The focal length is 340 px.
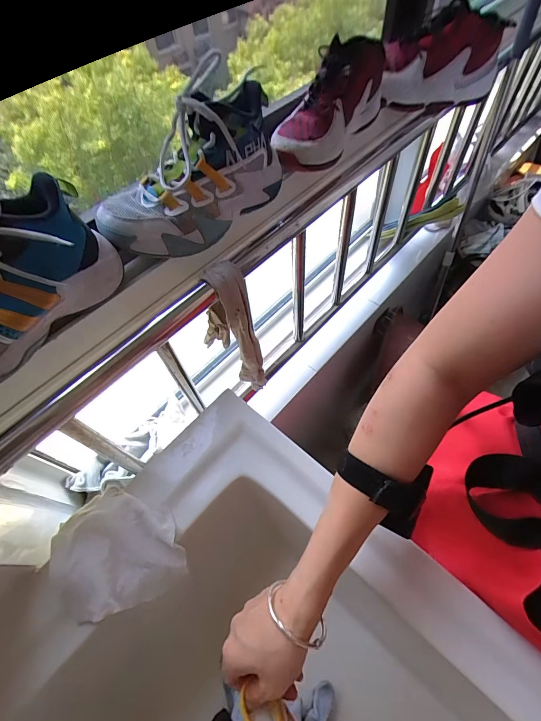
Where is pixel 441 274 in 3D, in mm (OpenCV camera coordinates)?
(552, -278, 1083)

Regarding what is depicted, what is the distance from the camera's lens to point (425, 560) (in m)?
0.334

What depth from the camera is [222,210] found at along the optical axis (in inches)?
16.32

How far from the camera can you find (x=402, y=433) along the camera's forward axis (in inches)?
10.58

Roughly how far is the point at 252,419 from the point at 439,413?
22.8 centimetres

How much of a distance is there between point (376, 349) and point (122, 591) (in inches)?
42.74

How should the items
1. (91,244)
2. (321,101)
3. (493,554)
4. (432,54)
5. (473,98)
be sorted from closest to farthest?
1. (493,554)
2. (91,244)
3. (321,101)
4. (432,54)
5. (473,98)

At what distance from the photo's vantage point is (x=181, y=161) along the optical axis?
387 mm

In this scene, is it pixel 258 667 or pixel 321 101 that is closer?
pixel 258 667

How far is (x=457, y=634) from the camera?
1.010 feet

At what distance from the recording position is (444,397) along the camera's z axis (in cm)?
26.5

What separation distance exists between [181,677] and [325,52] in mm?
864

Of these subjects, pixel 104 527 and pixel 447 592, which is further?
pixel 104 527

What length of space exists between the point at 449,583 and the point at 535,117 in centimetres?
153.1

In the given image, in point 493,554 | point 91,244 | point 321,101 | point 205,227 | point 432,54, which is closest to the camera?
point 493,554

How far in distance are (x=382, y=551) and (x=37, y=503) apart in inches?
18.20

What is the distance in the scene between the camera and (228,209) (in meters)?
0.419

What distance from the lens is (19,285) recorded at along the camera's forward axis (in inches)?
12.19

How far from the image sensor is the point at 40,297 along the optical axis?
32.0 centimetres

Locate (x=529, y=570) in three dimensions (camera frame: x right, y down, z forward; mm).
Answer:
(216, 175, 279)

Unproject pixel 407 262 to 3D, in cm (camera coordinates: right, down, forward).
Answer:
(39.4, -28.2, 96.6)

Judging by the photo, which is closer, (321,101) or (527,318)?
(527,318)

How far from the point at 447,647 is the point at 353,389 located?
1.029 m
